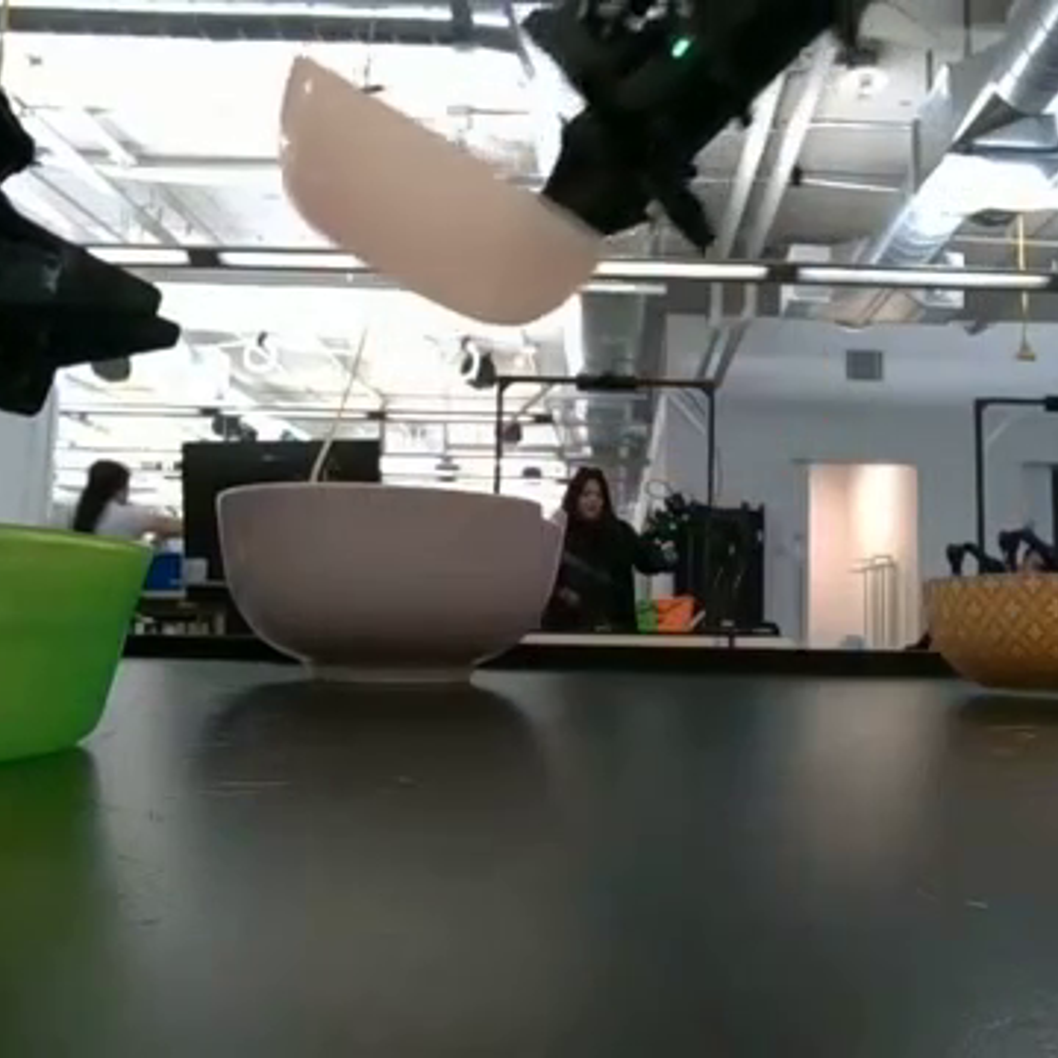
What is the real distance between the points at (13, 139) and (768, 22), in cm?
36.6
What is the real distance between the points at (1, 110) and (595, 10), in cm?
29.0
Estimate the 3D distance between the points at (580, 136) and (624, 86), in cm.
4.7
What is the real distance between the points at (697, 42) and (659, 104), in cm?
3.6
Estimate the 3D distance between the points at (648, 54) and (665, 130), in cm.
5.7
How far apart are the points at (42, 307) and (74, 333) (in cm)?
4.2
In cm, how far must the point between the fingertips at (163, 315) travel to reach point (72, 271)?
3.9
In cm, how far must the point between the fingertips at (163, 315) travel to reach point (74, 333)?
4.2
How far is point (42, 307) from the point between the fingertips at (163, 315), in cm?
4.7
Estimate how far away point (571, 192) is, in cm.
53.4
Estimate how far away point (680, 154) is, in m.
0.53
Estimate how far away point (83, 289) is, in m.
0.39
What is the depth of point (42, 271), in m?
0.38
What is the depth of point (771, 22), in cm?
49.9
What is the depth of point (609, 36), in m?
0.53
